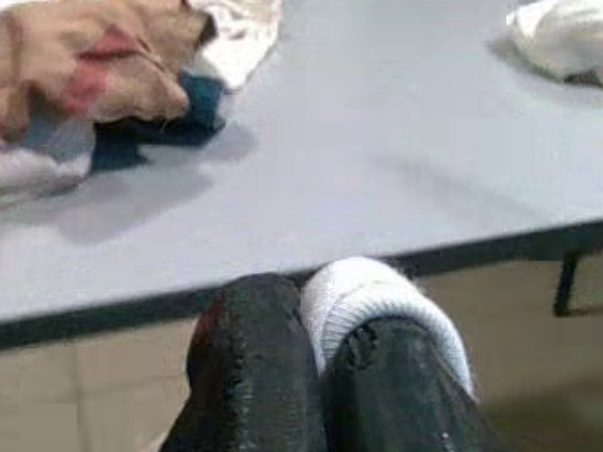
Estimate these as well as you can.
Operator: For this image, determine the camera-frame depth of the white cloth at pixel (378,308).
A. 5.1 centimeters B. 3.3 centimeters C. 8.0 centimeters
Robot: C
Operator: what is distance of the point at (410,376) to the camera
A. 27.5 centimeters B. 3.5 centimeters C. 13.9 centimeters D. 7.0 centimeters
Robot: D
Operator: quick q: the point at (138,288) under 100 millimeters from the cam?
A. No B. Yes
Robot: A
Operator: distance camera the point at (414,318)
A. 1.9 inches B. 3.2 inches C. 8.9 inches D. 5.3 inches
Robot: B
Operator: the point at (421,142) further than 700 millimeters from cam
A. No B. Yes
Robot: A
